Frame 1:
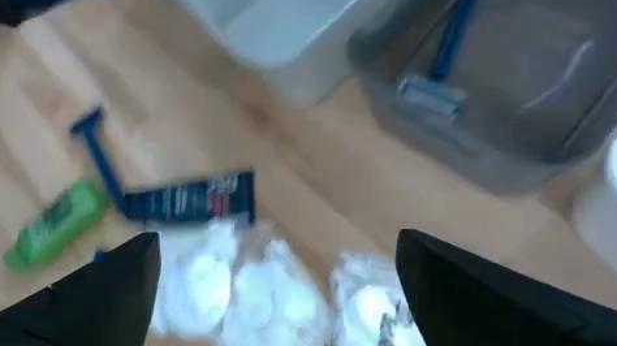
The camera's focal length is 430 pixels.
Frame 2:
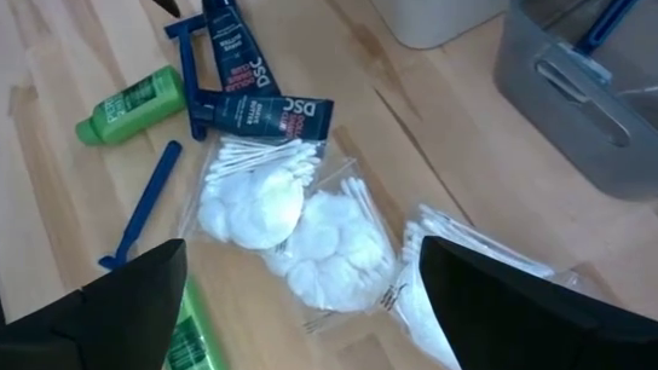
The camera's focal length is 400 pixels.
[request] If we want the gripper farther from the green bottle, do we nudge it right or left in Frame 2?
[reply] right
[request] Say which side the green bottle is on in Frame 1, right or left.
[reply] left
